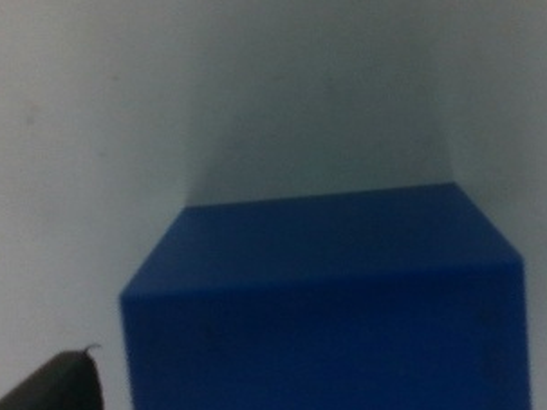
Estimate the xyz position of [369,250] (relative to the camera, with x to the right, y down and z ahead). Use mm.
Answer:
(13, 6, 115)

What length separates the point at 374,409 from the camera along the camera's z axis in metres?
0.105

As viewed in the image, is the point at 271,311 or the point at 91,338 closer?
the point at 271,311

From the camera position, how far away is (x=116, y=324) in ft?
0.516

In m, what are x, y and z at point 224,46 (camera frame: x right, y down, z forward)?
(-0.009, -0.028, 0.146)

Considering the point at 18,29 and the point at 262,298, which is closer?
the point at 262,298

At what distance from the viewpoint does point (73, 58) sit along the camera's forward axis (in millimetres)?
147

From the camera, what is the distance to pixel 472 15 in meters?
0.143

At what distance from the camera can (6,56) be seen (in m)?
0.148

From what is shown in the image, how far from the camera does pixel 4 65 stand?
14.8cm

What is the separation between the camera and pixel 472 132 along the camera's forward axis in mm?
147

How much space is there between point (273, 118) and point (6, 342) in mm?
66

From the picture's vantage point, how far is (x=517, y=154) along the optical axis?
0.484ft

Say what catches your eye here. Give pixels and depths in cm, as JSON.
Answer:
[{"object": "blue cube", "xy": [327, 358], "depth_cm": 10.4}]

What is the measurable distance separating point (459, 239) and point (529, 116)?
1.61 inches

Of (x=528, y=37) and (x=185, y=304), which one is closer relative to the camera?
(x=185, y=304)

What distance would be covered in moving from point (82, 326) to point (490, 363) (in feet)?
0.270

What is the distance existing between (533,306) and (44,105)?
0.098 metres
